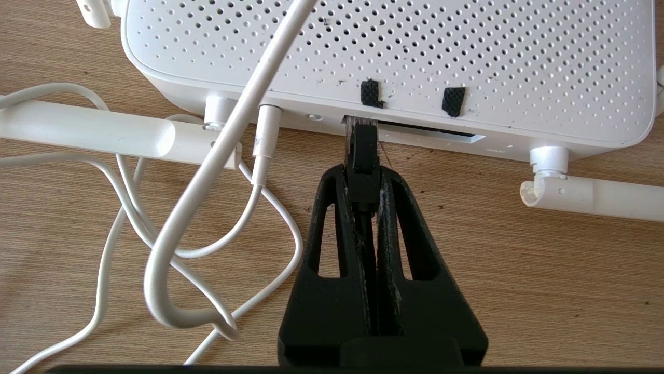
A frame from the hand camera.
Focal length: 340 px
further back: pixel (540, 302) or pixel (293, 65): pixel (540, 302)
line length pixel (187, 281) to pixel (578, 193) (centimetres): 16.4
estimated 3D distance, pixel (492, 104) to pixel (98, 74) (centimetres): 16.5
real distance pixel (540, 302) to pixel (622, 208) (centimetres): 5.2
distance from camera to pixel (492, 104) (centimetres): 12.4
pixel (622, 208) range from camera (centimetres): 13.8
